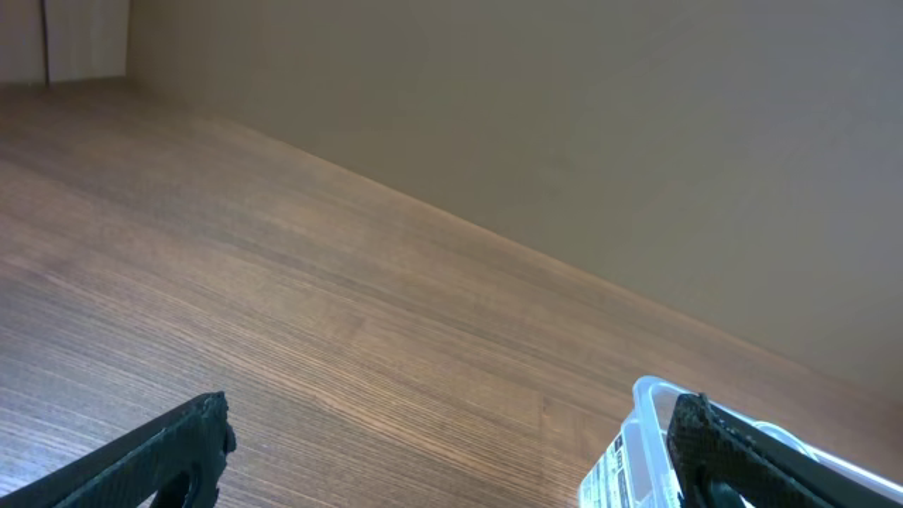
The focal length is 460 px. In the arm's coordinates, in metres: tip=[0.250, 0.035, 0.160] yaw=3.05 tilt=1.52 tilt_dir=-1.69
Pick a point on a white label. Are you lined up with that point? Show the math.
White label: pixel (607, 481)
Where the gripper would land if it went straight down: below the image
Error right in the image ≈ 0.155 m
Error up in the image ≈ 0.110 m
Image right, in the arm's axes = (cos(yaw), sin(yaw)) = (cos(3.05), sin(3.05)) = (-0.996, 0.091)
Image up, in the arm's axes = (-sin(yaw), cos(yaw)) = (-0.091, -0.996)
Move = error right × image right + error up × image up = 0.155 × (-0.996, 0.091) + 0.110 × (-0.091, -0.996) = (-0.164, -0.095) m
Target = tip + move = (0.250, 0.035) + (-0.164, -0.095) = (0.086, -0.060) m
Distance to move = √((-0.164)² + (-0.095)²) = 0.190 m
Lined up (within 0.02 m)? 0.190 ≥ 0.02, so no
